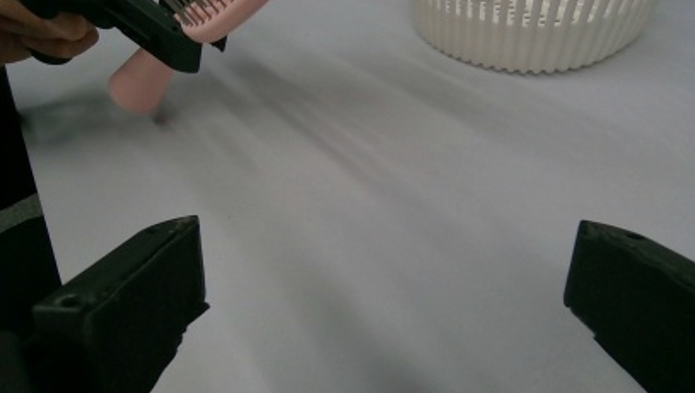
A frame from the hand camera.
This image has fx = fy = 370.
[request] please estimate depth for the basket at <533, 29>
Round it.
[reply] 20 centimeters.
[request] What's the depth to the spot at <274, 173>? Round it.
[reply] 21 centimeters.
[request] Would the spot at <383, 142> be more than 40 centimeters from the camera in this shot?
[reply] No.
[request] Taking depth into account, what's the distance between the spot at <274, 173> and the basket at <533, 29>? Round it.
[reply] 16 centimeters.
